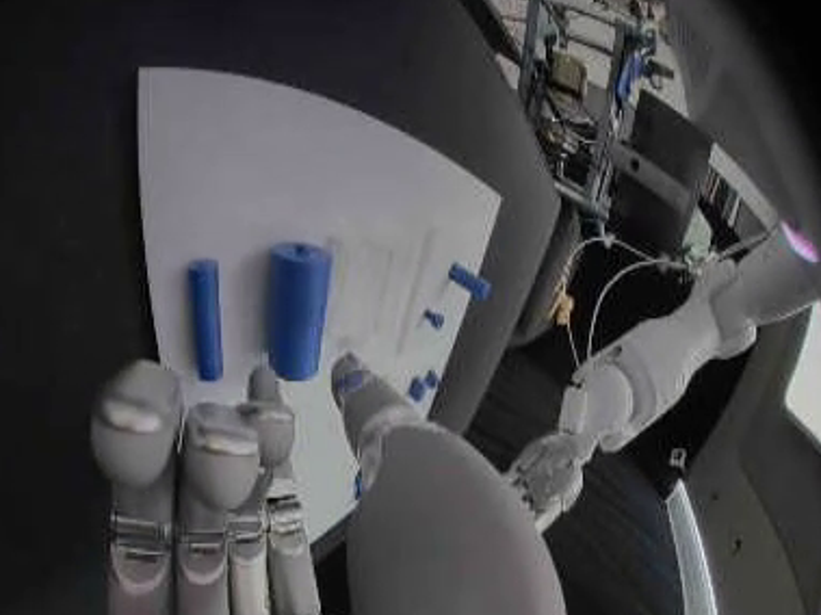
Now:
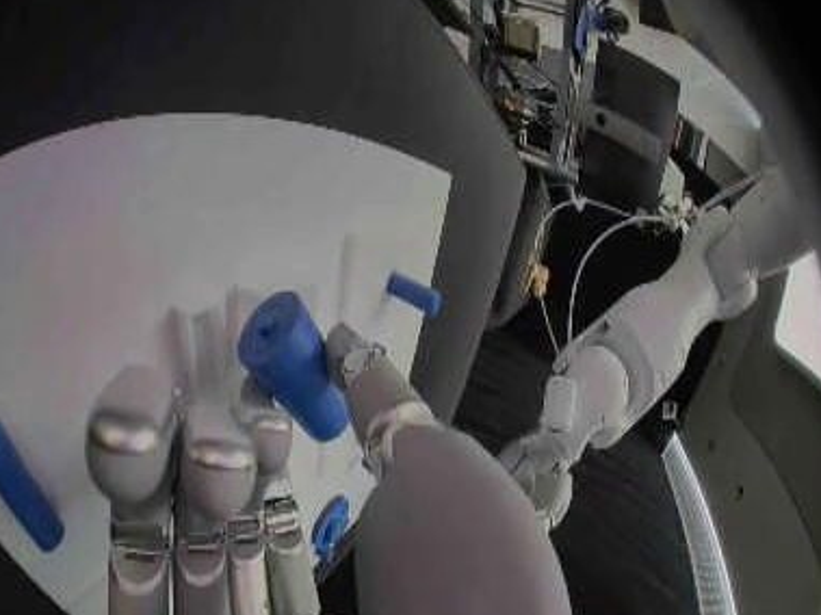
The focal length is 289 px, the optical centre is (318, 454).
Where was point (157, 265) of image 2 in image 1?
[323, 204]
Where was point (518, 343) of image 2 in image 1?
[535, 366]
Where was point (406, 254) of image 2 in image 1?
[461, 252]
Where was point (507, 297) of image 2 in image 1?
[533, 318]
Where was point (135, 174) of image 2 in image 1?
[323, 138]
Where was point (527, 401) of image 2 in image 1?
[541, 415]
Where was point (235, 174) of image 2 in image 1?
[374, 162]
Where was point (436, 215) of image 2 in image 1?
[485, 227]
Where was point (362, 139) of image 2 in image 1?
[446, 159]
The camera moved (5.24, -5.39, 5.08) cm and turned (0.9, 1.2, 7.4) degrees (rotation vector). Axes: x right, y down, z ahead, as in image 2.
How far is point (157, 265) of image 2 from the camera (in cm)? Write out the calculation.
Match in image 1: (323, 204)
Lens distortion: too large to triangulate
Depth by eye ~ 10.2 cm
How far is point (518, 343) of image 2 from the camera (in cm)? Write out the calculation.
Match in image 1: (535, 366)
Lens distortion: too large to triangulate
Depth by eye ~ 220.1 cm
